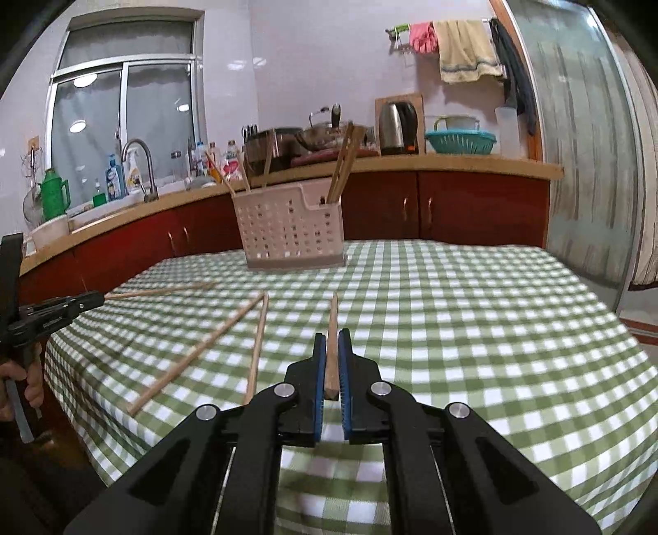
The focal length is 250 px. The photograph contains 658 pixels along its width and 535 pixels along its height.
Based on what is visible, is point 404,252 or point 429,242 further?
point 429,242

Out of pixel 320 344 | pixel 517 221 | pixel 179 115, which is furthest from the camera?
pixel 179 115

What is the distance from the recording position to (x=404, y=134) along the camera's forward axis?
76.1cm

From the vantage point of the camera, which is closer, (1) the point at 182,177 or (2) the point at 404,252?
(2) the point at 404,252

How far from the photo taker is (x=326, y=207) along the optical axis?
382 millimetres

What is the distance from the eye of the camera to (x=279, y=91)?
4.426ft

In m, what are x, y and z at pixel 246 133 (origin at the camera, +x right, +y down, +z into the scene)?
(-0.472, -0.813, 1.191)

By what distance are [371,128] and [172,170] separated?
1195 millimetres

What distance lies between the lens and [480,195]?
0.538 m

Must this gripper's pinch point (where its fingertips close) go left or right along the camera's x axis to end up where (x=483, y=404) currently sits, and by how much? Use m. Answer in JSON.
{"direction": "right", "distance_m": 0.111}

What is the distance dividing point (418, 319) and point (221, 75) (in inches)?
75.87

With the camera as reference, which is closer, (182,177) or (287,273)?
(287,273)

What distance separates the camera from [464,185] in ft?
1.808

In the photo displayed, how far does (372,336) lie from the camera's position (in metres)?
0.246

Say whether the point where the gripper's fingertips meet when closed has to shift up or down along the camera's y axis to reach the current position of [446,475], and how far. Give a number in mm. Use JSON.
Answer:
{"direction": "down", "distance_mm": 21}

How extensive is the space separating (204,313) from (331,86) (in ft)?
4.688

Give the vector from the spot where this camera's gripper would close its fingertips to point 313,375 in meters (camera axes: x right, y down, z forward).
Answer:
(-0.008, 0.000, -0.039)

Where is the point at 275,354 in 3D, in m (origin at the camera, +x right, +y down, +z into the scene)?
(-0.053, 0.074, 0.234)

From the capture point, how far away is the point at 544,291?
261mm

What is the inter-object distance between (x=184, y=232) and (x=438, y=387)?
92.4cm

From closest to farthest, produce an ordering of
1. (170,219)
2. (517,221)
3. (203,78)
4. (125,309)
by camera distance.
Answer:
(125,309)
(517,221)
(170,219)
(203,78)

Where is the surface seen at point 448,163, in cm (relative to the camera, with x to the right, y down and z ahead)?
(29.4, -28.8, 53.9)

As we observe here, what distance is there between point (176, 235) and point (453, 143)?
105.2 cm

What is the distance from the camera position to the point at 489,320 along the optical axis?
0.765ft

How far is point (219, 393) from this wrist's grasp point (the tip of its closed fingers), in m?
0.130

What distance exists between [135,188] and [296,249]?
1285mm

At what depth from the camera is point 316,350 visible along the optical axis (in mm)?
108
